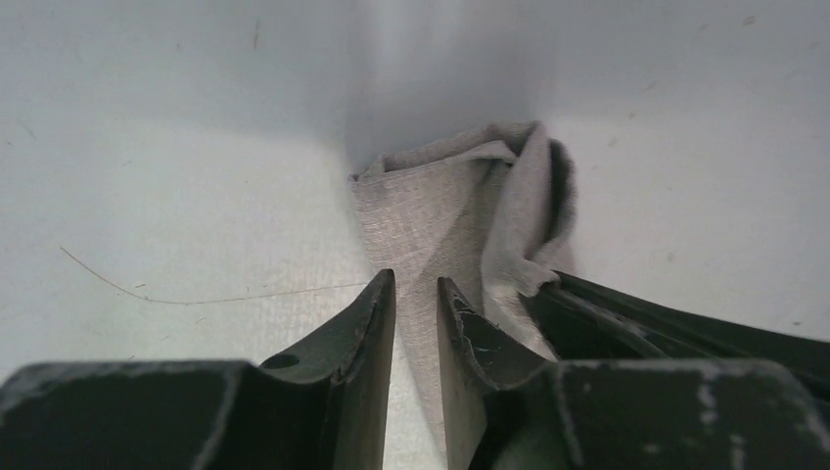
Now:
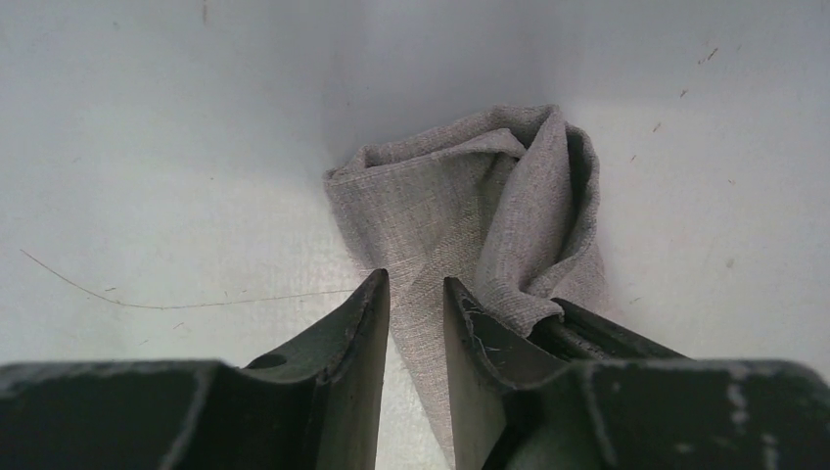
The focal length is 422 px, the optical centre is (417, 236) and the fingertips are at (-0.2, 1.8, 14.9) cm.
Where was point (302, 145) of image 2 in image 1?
[327, 153]
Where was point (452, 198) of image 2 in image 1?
[457, 197]
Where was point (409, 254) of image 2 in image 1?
[420, 246]
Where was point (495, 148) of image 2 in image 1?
[495, 155]
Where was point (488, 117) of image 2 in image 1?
[484, 131]
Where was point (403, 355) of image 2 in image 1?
[406, 342]
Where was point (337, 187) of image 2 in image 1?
[364, 187]
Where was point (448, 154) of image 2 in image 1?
[458, 159]
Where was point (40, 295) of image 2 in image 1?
[72, 291]
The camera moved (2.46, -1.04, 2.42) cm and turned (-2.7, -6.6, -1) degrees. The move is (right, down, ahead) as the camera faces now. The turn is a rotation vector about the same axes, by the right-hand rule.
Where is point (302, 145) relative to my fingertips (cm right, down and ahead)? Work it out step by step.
Match in image 1: (327, 153)
Lens distortion: small
Corrected for the turn = (327, 153) rotated by (2.7, 6.6, 1) degrees = (378, 133)
Shift in x = 378 − 302 = 76 px
Pixels from centre = 378 − 417 = -39 px
Depth = (focal length × move right − pixels from centre × move ahead) ÷ shift = (422 × 2.46 − (-39) × 2.42) ÷ 76 = (1038.12 − (-94.38)) ÷ 76 = 1132.5 ÷ 76 = 14.9 cm
Right of the camera = (x − centre x) × depth ÷ focal length = (302 − 417) × 14.9 ÷ 422 = -4.1 cm
Down from the camera = (y − centre y) × depth ÷ focal length = (145 − 236) × 14.9 ÷ 422 = -3.2 cm
From the fingertips = (right, down, depth) − fingertips = (-4.1, -3.2, 14.9) − (-0.2, 1.8, 14.9) = (-3.9, -5.0, 0.0) cm
If I closed now, would that point be between the fingertips? no
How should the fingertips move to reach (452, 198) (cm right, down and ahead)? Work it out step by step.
Match in image 1: (457, 197)
Lens distortion: small
Corrected for the turn = (457, 197) rotated by (2.7, 6.6, 1) degrees = (508, 177)
Shift in x = 508 − 452 = 56 px
Pixels from centre = 508 − 417 = 91 px
Depth = (focal length × move right − pixels from centre × move ahead) ÷ shift = (422 × 2.46 − 91 × 2.42) ÷ 56 = (1038.12 − 220.22) ÷ 56 = 817.9 ÷ 56 = 14.6 cm
Right of the camera = (x − centre x) × depth ÷ focal length = (452 − 417) × 14.6 ÷ 422 = 1.2 cm
Down from the camera = (y − centre y) × depth ÷ focal length = (198 − 236) × 14.6 ÷ 422 = -1.3 cm
From the fingertips = (right, down, depth) − fingertips = (1.2, -1.3, 14.6) − (-0.2, 1.8, 14.9) = (1.4, -3.1, -0.3) cm
If I closed now, would that point be between the fingertips? no
